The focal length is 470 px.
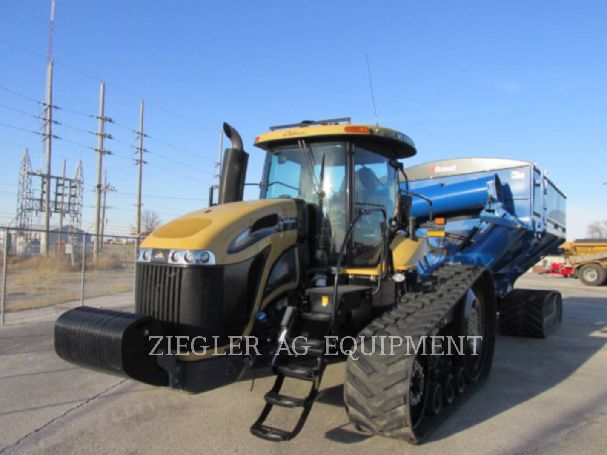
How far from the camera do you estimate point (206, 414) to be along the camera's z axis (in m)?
4.39

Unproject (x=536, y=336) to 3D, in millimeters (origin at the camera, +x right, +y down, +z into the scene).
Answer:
(4089, 1916, 8309)

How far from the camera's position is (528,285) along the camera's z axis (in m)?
21.3

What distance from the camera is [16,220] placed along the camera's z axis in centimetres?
4140

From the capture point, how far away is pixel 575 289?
67.1ft

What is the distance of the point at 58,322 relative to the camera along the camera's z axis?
3.66 metres

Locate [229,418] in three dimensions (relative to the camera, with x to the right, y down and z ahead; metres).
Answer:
(-0.67, 1.73, 4.28)

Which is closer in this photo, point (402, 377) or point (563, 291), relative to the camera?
point (402, 377)

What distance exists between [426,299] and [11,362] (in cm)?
514

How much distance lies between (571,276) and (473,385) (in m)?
30.1

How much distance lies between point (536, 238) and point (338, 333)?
209 inches

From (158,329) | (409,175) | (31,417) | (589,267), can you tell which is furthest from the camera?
(589,267)

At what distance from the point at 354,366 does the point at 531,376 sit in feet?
10.8

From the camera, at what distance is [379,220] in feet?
16.7

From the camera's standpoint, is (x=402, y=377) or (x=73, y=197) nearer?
(x=402, y=377)

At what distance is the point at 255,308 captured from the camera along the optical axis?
4004mm

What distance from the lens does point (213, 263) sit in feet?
12.0

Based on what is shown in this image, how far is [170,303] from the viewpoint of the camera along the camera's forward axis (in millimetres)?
3665

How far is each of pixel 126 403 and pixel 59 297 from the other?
7338mm

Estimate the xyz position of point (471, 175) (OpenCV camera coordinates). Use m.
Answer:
(2.83, -0.87, 7.95)

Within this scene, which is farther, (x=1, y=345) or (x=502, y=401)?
(x=1, y=345)

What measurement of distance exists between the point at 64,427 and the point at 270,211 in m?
2.56

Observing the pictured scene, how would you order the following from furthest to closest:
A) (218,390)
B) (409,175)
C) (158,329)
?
1. (409,175)
2. (218,390)
3. (158,329)
